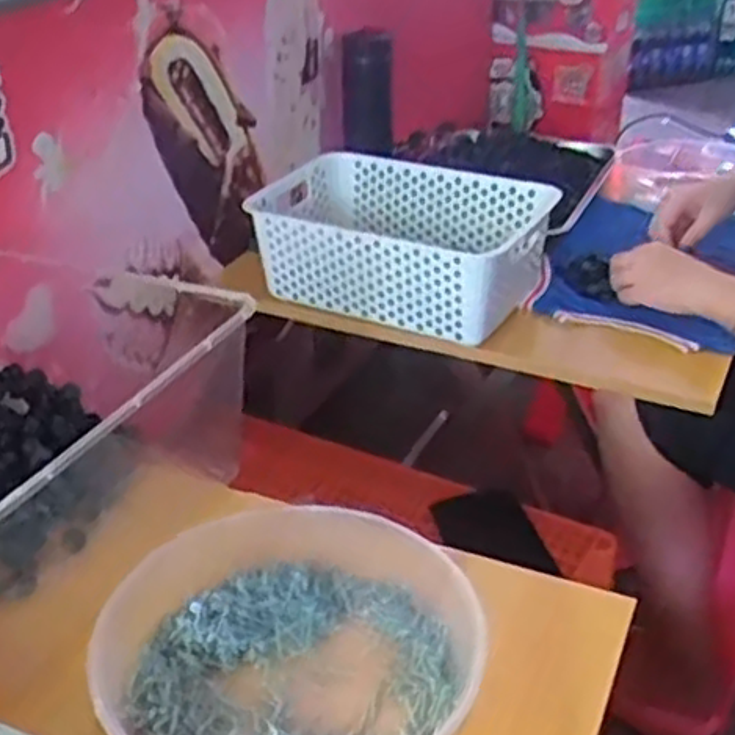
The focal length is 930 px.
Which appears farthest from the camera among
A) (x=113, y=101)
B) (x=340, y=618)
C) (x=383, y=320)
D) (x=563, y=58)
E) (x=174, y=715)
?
(x=563, y=58)

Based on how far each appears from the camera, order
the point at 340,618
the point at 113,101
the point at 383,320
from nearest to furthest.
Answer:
the point at 340,618 → the point at 113,101 → the point at 383,320

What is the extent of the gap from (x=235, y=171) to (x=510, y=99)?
0.917 m

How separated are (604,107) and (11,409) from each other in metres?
1.571

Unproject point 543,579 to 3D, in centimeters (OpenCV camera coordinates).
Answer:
(11.9, 14.4, 62.8)

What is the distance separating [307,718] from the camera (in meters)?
0.530

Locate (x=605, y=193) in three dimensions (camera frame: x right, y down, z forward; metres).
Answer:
(0.325, -0.237, 1.294)

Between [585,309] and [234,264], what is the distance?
418 millimetres

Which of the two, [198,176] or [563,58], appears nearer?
[198,176]

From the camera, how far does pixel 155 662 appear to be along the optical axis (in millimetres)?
564

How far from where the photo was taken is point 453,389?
157.8 cm

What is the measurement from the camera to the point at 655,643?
106.5cm

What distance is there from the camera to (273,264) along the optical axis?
1.040 metres

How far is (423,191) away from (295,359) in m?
0.543

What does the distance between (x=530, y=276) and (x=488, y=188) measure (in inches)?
4.42

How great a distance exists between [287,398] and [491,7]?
78.9 cm

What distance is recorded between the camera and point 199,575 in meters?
0.619

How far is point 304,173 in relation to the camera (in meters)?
1.137

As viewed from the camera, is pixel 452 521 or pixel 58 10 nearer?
pixel 58 10

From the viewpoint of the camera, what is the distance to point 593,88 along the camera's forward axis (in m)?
1.865

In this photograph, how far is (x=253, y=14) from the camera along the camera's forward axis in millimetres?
1061

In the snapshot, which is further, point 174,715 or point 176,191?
point 176,191

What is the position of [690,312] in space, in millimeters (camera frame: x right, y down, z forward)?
(342, -58, 998)
